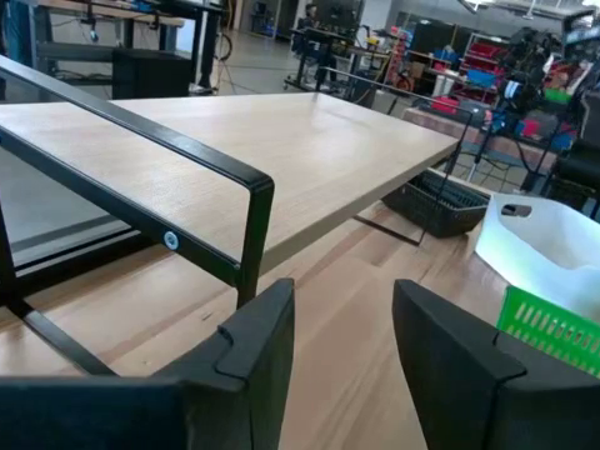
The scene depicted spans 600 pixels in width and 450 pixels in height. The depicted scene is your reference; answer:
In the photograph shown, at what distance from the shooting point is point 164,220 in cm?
16.5

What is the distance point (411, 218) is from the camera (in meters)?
0.615

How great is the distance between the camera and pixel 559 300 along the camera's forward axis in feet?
1.424

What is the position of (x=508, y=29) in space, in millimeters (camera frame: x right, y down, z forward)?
(1621, -1523, 3080)

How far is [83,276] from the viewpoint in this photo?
1.146 ft

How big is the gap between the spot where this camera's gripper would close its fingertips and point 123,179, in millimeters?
130

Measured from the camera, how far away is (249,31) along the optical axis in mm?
4123

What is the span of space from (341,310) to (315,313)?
0.092 ft

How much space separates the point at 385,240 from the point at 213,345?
19.19 inches

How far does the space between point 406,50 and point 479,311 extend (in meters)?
3.391

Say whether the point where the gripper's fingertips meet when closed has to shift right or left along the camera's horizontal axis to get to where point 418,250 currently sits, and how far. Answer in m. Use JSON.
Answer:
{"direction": "right", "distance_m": 0.143}

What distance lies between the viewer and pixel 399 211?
63.2 cm

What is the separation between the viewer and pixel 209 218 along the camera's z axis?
0.174 meters

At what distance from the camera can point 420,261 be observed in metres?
0.508

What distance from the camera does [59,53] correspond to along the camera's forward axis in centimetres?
292.9

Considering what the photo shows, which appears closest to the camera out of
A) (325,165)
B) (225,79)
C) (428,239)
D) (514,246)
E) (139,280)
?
(325,165)

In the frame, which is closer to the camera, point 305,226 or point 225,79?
point 305,226

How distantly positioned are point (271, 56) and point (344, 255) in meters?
3.911

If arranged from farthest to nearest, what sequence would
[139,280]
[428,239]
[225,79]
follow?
1. [225,79]
2. [428,239]
3. [139,280]

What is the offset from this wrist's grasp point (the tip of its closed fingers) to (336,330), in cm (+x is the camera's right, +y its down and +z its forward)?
(1.9, 7.3, 24.5)

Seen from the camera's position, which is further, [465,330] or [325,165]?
[325,165]

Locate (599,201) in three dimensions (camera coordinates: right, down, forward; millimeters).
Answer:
(465, -36, 606)

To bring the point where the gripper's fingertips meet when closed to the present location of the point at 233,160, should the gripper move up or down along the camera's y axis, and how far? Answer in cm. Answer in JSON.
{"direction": "up", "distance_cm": 4.2}

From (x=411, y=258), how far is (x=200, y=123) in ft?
1.066

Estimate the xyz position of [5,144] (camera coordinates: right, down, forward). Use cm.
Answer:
(-14.8, -4.1, 20.8)

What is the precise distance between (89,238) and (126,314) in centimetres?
10.5

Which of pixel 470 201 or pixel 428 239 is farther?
pixel 470 201
